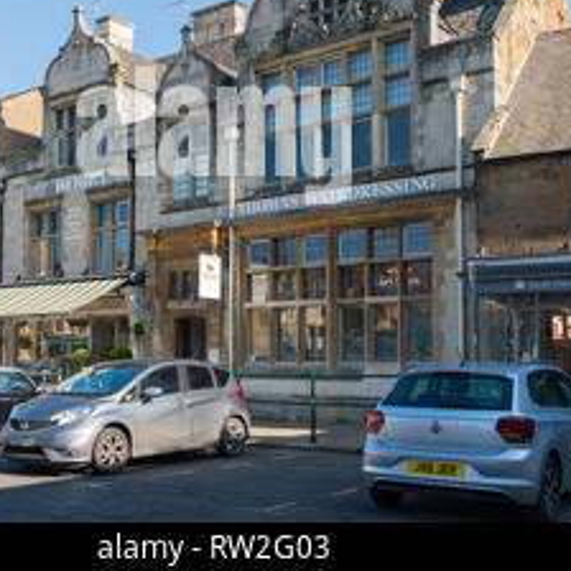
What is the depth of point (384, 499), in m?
10.445
